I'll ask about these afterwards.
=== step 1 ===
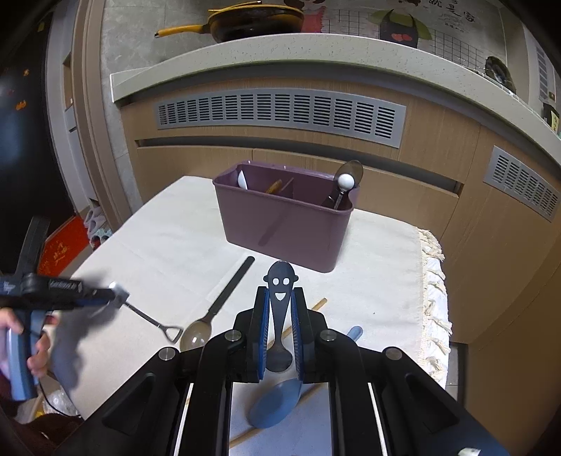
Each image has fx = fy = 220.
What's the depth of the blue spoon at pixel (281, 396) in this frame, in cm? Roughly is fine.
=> 16
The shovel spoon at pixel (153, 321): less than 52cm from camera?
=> yes
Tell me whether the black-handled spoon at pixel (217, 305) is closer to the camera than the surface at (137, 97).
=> yes
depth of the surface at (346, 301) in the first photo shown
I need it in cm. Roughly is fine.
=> 26
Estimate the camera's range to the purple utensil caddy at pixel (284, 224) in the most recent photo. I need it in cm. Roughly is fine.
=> 27
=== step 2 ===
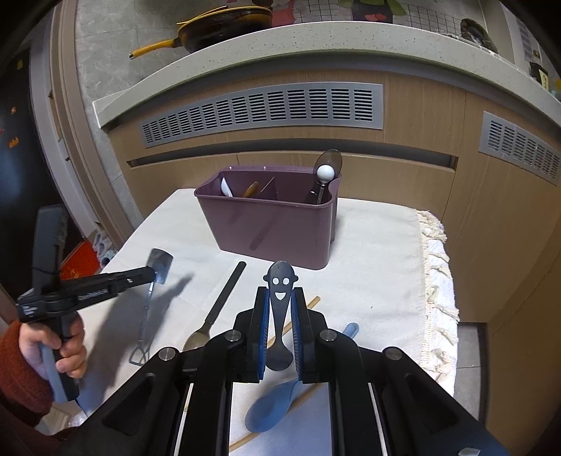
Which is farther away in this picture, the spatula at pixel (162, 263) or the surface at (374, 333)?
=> spatula at pixel (162, 263)
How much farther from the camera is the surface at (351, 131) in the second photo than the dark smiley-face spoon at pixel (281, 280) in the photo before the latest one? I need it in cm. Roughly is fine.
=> 20
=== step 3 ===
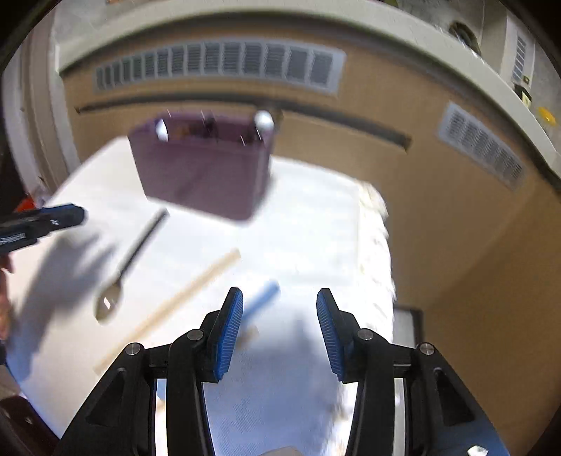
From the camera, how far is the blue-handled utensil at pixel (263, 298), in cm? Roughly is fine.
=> 20
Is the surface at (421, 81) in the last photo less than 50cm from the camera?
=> yes
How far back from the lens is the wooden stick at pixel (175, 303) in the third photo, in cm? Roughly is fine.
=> 19
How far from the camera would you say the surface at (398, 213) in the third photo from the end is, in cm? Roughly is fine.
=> 39
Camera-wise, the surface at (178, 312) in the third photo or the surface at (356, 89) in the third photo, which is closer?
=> surface at (178, 312) in the third photo
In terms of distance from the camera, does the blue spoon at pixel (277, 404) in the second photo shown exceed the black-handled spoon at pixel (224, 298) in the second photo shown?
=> no
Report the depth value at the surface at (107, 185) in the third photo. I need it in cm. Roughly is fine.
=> 28
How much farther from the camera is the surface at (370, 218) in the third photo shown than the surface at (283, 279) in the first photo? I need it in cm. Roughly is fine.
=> 17
